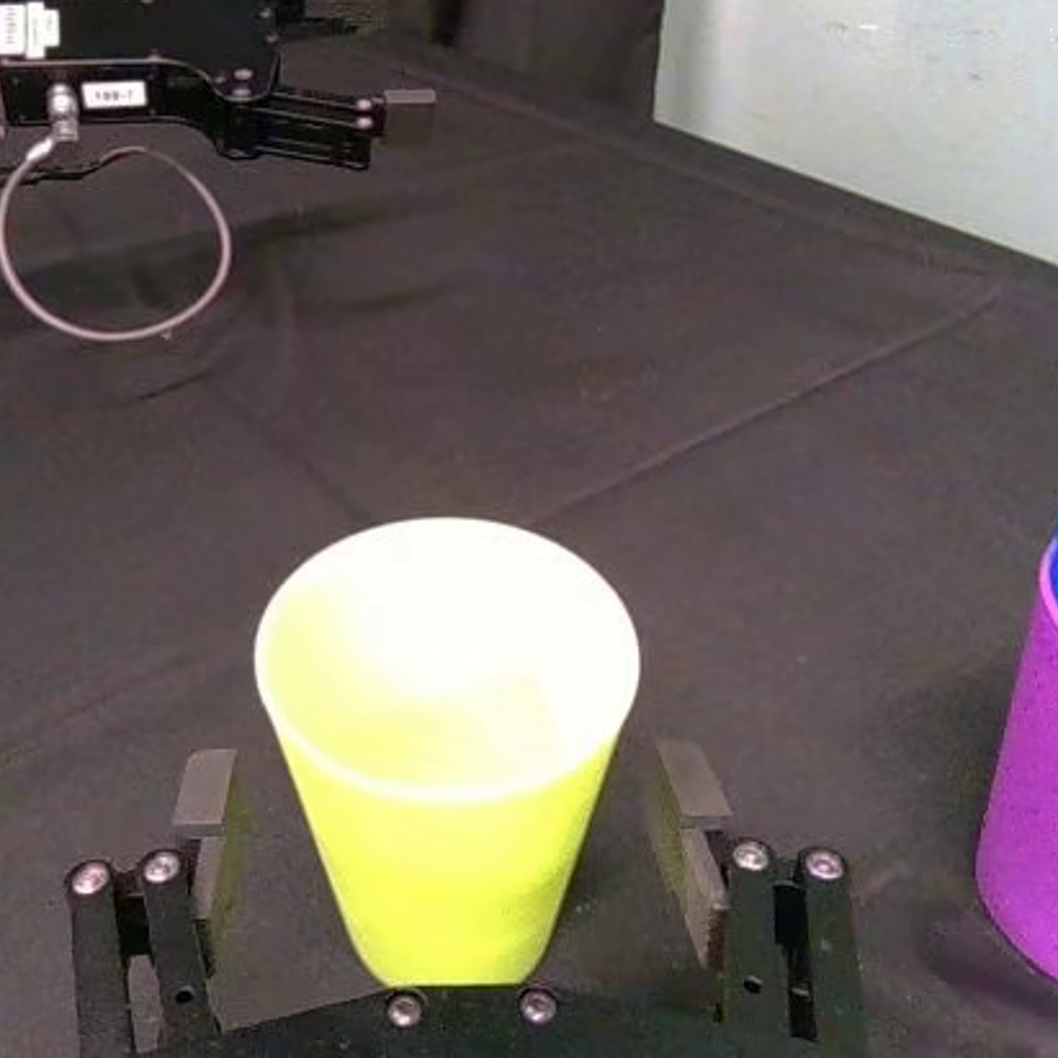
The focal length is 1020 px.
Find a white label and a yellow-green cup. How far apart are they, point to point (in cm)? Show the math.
White label: at (117, 93), depth ≈ 34.7 cm
Yellow-green cup: at (449, 660), depth ≈ 20.5 cm
Gap in the image plane ≈ 19.6 cm
Depth gap = 34.7 - 20.5 = 14.2 cm
Distance = sqrt(gap in the image plane^2 + depth gap^2) = sqrt(19.6^2 + 14.2^2) = 24.2 cm
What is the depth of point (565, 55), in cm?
84.0
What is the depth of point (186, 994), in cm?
13.8
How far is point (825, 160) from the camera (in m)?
0.836
